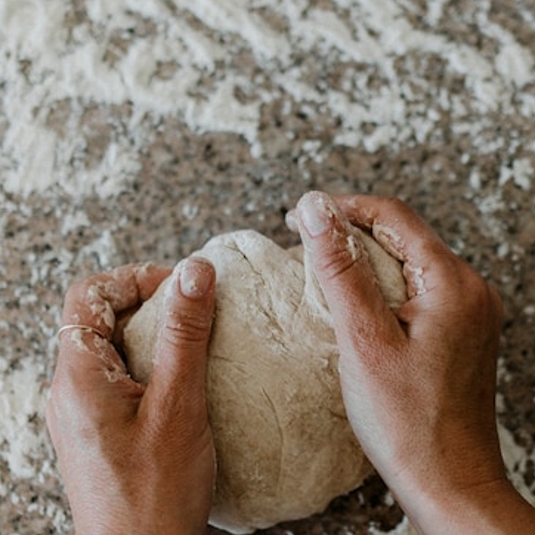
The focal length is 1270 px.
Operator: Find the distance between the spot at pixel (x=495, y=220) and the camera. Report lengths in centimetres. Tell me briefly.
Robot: Around 66.3 centimeters.
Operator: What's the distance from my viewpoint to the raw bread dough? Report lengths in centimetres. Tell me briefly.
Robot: It's 56.4 centimeters away.
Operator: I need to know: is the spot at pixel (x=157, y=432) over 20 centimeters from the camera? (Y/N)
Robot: Y.
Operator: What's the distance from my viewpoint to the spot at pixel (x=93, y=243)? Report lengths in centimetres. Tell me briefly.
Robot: The depth is 66.4 centimeters.
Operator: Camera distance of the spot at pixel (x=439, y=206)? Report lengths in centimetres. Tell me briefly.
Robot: The depth is 66.6 centimeters.
